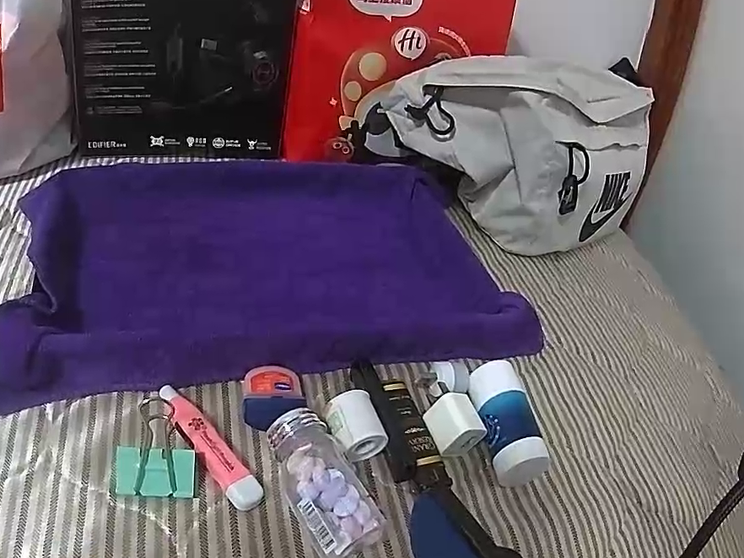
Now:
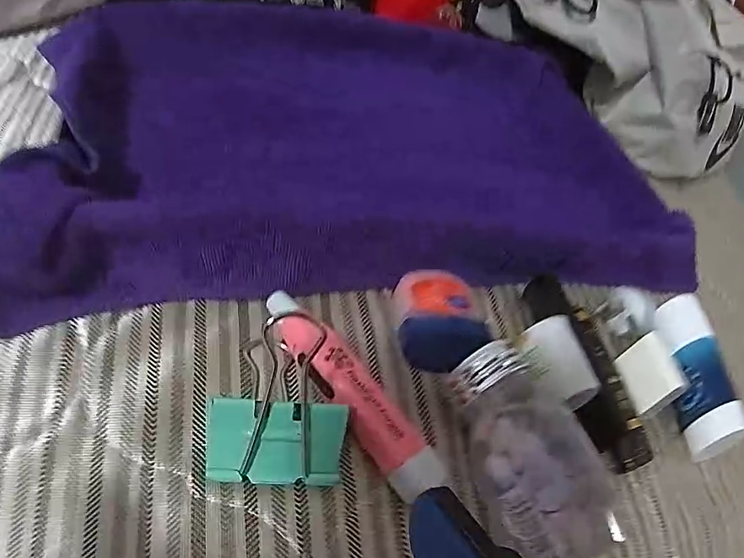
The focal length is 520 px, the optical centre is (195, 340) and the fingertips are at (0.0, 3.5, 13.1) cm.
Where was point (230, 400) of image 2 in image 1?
[129, 448]
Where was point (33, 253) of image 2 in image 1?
[17, 366]
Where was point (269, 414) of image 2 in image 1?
[148, 456]
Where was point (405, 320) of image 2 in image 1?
[245, 399]
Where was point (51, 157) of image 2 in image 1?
[27, 305]
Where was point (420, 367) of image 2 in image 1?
[253, 427]
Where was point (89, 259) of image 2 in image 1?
[53, 370]
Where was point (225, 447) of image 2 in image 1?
[126, 475]
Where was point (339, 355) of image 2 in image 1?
[198, 422]
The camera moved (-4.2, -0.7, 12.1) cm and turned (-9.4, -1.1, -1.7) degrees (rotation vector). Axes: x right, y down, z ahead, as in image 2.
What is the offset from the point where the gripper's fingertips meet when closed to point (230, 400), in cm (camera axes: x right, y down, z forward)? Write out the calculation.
Match in image 1: (129, 448)
Lens distortion: small
Corrected for the turn = (129, 448) rotated by (9.4, 1.1, 1.7) degrees = (138, 359)
Disparity in x = 138 - 230 = -92 px
Pixels from centre = 138 - 195 = -57 px
Depth = (focal length × move right - pixels from centre × move ahead) / disparity = (520 × (-4.2) - (-57) × 12.1) / (-92) = (-2184 - (-689.7)) / (-92) = -1494.3 / (-92) = 16.2 cm
Right of the camera = (x - centre x) × depth / focal length = (230 - 195) × 16.2 / 520 = 1.1 cm
Down from the camera = (y - centre y) × depth / focal length = (400 - 340) × 16.2 / 520 = 1.9 cm
Offset = (right, down, depth) - fingertips = (1.1, 1.9, 16.2) - (0.0, 3.5, 13.1) = (1.1, -1.6, 3.1) cm
Between the fingers? no
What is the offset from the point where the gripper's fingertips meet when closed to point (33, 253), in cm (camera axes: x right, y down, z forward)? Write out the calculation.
Match in image 1: (17, 366)
Lens distortion: too large to triangulate
Estimated depth ≈ 16.1 cm
Right of the camera ≈ -5.2 cm
Down from the camera ≈ -2.8 cm
Offset = (right, down, depth) - fingertips = (-5.2, -2.8, 16.1) - (0.0, 3.5, 13.1) = (-5.2, -6.3, 3.0) cm
Between the fingers? no
